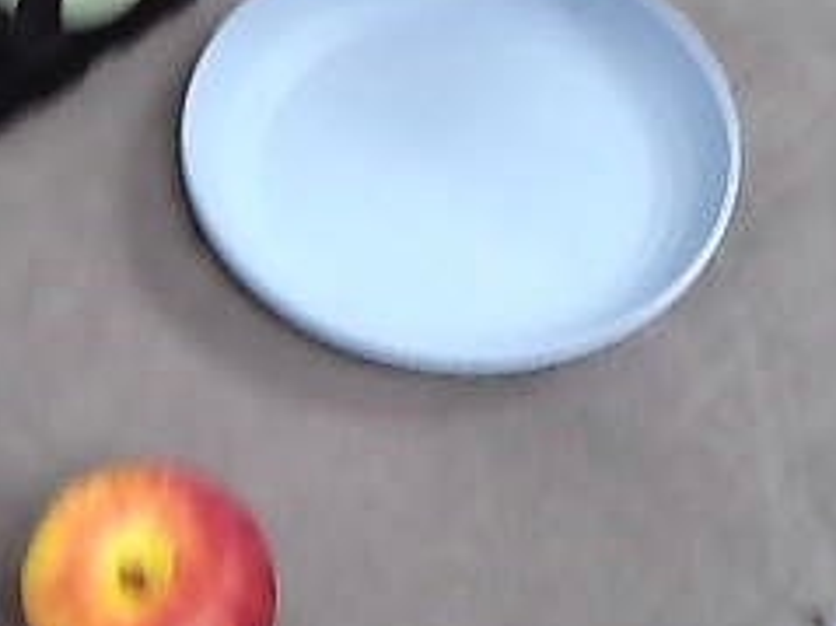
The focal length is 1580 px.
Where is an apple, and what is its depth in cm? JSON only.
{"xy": [148, 575], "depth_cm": 45.7}
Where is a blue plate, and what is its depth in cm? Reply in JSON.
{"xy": [466, 152], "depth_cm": 59.0}
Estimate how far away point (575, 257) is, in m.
0.567
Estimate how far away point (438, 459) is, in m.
0.532
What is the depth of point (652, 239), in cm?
56.9
